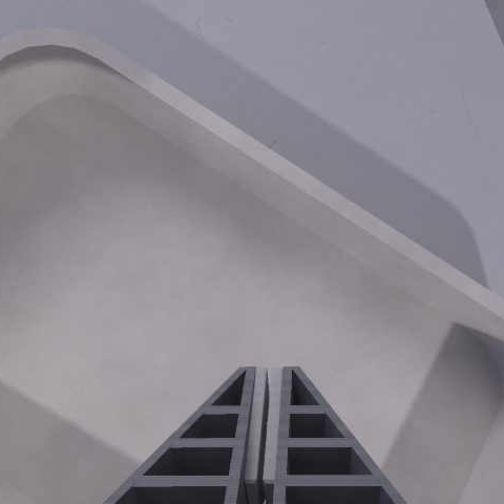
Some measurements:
Prompt: Straight-line distance, gripper fingertips to the tray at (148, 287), in centimetres? Answer in JSON.
Response: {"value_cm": 12.5}

Prompt: Straight-line distance, gripper fingertips to the point at (365, 422), in centimetres? Answer in JSON.
Response: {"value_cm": 12.7}

Prompt: Straight-line distance, gripper fingertips to the point at (127, 112), in centimetres? Answer in JSON.
Response: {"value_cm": 16.7}

